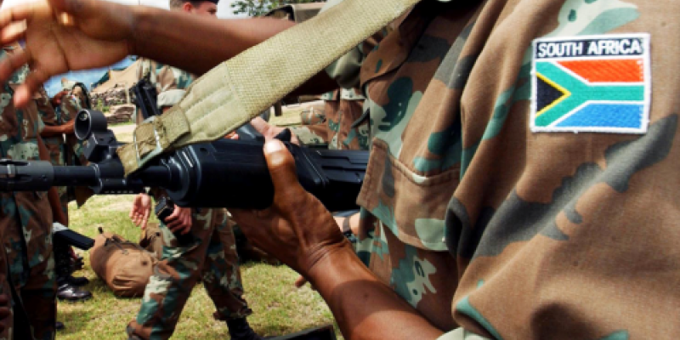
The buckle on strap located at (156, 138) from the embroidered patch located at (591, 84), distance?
The distance is about 350 millimetres.

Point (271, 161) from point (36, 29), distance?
The distance is about 216 millimetres.

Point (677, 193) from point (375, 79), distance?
The distance is about 273 millimetres.

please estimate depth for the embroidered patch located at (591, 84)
Its depth is about 524 millimetres.

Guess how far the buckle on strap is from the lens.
692 millimetres.

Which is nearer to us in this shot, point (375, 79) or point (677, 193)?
The closer one is point (677, 193).

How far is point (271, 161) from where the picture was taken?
The depth is 725 millimetres.

